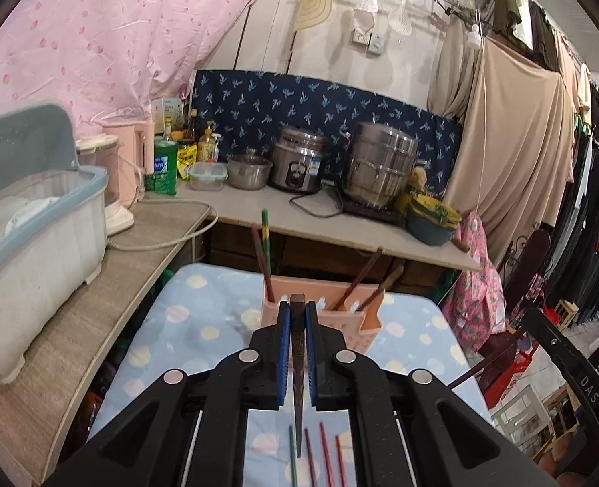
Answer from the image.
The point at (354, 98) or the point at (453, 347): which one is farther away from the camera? point at (354, 98)
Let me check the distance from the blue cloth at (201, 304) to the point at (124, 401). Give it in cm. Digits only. 24.9
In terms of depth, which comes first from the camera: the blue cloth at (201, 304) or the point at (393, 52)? blue cloth at (201, 304)
